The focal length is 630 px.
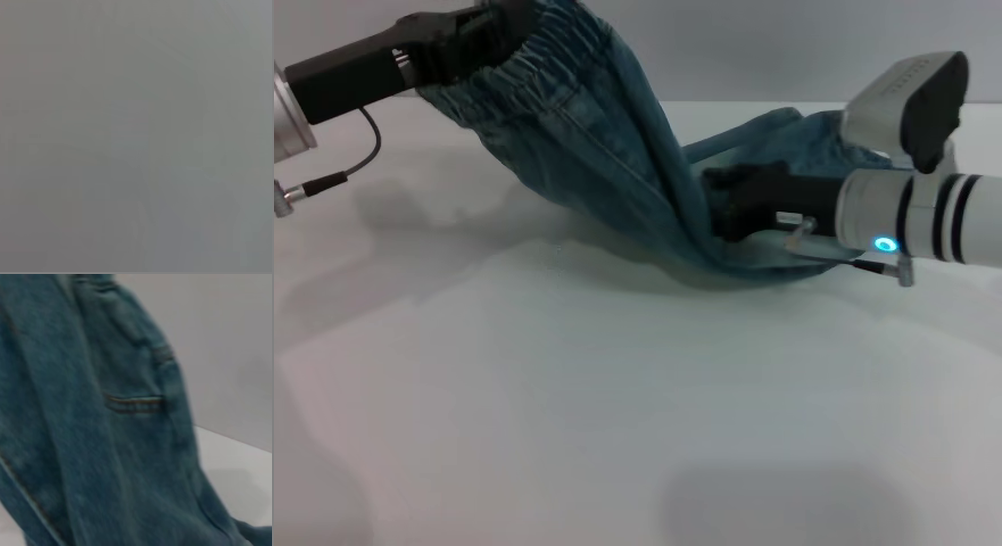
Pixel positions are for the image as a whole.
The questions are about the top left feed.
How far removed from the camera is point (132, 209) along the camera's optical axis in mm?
481

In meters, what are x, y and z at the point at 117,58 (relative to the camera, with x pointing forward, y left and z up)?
(0.416, 0.012, 0.051)

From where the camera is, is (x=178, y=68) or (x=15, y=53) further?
(x=178, y=68)

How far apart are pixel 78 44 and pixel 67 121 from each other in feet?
0.16

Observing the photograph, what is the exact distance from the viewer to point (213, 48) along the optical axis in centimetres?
49.8

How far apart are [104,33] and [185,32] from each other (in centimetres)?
8.3

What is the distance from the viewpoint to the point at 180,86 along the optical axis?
1.575ft

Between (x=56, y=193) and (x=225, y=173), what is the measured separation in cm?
21.4

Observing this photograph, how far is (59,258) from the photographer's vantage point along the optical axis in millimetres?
433

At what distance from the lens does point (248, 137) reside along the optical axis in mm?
589

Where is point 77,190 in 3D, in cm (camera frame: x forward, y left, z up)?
(42.6, 3.9, -3.6)

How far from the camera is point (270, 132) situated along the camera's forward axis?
0.62m

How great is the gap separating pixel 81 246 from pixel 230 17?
21.4 centimetres

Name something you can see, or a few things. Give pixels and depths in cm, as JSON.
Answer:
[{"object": "pale wall", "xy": [123, 139], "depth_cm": 44.7}]

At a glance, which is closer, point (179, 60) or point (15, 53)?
point (15, 53)

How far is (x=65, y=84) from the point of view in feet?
1.28

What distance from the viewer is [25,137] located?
37.8 centimetres
